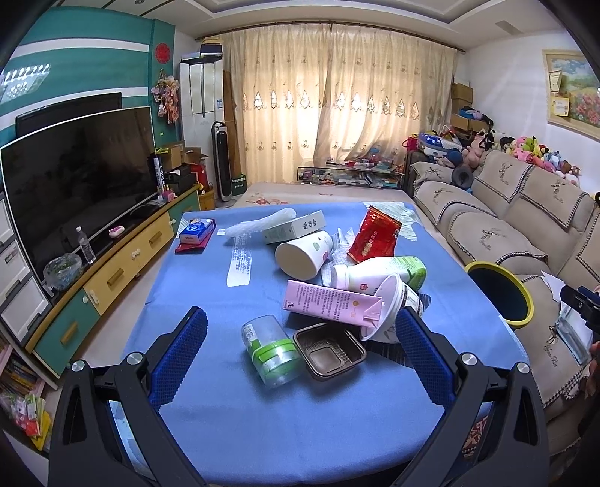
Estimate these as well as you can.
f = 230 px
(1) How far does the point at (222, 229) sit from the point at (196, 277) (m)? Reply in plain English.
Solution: The actual distance between the point at (196, 277) and the point at (222, 229) is close to 0.18 m.
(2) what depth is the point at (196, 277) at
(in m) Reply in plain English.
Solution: The distance from the camera to the point at (196, 277) is 0.39 m.
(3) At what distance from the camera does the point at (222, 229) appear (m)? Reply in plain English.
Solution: Looking through the camera, the point at (222, 229) is about 0.54 m away.
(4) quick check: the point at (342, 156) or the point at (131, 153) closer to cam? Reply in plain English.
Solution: Of the point at (342, 156) and the point at (131, 153), the shallower in depth is the point at (131, 153).
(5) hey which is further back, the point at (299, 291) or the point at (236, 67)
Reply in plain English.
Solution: In terms of distance to the camera, between the point at (299, 291) and the point at (236, 67) the larger belongs to the point at (236, 67).
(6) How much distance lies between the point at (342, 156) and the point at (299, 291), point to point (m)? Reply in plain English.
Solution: Straight-line distance, the point at (342, 156) to the point at (299, 291): 2.87 m.
